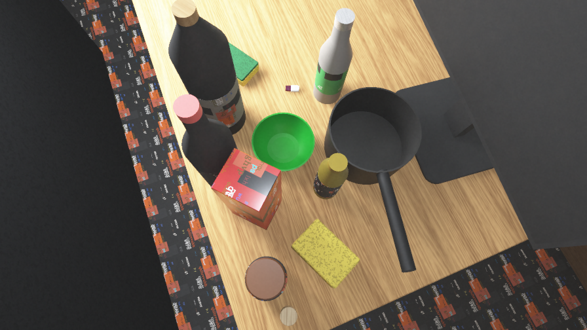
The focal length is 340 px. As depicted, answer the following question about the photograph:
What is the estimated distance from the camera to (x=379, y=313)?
134.7 cm

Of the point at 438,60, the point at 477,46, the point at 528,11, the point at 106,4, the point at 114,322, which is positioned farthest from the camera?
the point at 106,4

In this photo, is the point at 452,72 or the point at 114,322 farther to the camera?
the point at 114,322

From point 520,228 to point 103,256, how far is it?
1.03 meters

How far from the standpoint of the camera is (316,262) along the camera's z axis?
0.59m

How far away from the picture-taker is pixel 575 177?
44.5 cm

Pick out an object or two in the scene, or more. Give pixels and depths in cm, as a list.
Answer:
- bottle [203, 138]: 44.4 cm
- cylinder [288, 315]: 57.3 cm

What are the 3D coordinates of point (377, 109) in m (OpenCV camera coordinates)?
(0.176, -0.116, 0.703)

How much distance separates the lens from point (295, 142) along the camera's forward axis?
0.69m

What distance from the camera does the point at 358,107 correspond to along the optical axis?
2.306ft

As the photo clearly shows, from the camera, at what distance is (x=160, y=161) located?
1.51m

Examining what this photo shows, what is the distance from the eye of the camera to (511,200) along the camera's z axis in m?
0.57

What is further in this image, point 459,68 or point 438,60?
point 438,60

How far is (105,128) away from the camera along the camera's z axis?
4.377ft

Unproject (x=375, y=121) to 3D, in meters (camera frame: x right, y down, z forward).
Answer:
(0.174, -0.093, 0.715)

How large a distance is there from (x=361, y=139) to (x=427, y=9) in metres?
0.28

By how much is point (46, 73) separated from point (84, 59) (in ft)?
1.35

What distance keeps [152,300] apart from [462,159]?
3.539 feet
